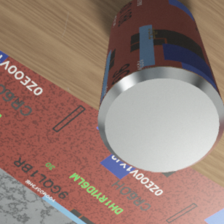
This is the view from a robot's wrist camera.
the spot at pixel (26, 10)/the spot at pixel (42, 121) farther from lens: the spot at pixel (42, 121)
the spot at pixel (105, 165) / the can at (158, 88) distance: 0.200 metres
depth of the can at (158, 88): 0.196 metres
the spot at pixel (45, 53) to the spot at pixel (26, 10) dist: 0.037 metres
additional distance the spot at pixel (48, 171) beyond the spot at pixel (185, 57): 0.186 metres
